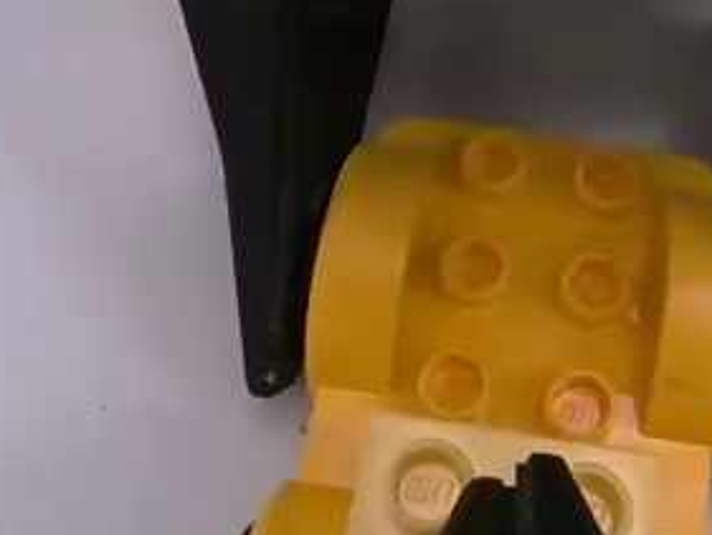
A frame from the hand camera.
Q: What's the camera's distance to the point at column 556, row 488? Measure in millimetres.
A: 87 millimeters.
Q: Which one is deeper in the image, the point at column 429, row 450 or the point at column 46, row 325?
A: The point at column 46, row 325.
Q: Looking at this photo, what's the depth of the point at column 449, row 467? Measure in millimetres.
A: 114 millimeters.
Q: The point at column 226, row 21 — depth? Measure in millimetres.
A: 117 millimeters.
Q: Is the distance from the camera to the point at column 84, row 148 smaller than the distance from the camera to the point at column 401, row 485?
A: No.
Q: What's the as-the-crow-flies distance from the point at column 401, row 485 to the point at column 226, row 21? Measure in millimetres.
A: 57 millimeters.
